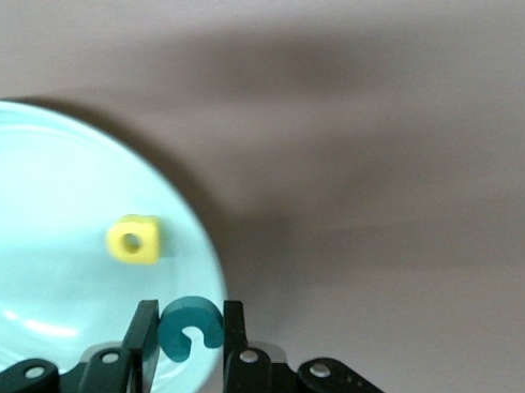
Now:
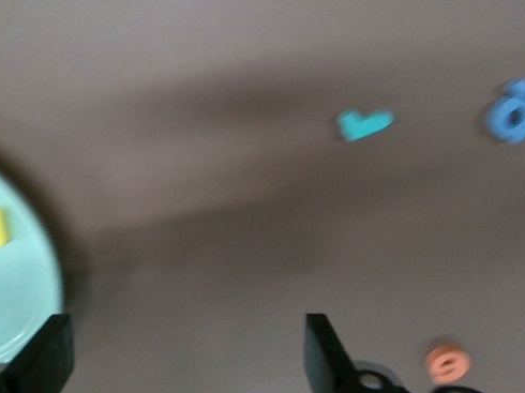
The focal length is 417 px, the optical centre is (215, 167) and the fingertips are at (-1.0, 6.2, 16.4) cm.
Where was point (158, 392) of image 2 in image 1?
out of view
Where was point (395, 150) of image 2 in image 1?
out of view
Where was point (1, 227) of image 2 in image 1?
[157, 243]
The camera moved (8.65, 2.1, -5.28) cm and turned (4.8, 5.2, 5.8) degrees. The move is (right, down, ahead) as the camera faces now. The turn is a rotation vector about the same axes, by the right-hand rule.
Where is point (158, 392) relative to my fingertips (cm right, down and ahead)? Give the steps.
Same point in image 1: out of view, so can't triangulate
Depth ≈ 29.9 cm
Right of the camera ≈ -4.2 cm
Down from the camera ≈ 16.3 cm
Offset = (right, down, depth) - fingertips = (-4.2, 16.3, 29.9) - (-1.0, 6.2, 16.4) = (-3.2, 10.1, 13.5) cm
Between the fingers? no
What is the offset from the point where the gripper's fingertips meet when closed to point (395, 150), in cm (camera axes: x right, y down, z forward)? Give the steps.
Same point in image 1: out of view, so can't triangulate
Depth ≈ 24.6 cm
Right of the camera = (x - centre x) · depth / focal length = (395 - 215) · 24.6 / 417 = 10.6 cm
Down from the camera = (y - centre y) · depth / focal length = (150 - 167) · 24.6 / 417 = -1.0 cm
Offset = (right, down, depth) - fingertips = (10.6, -1.0, 24.6) - (-1.0, 6.2, 16.4) = (11.6, -7.2, 8.2) cm
Between the fingers? no
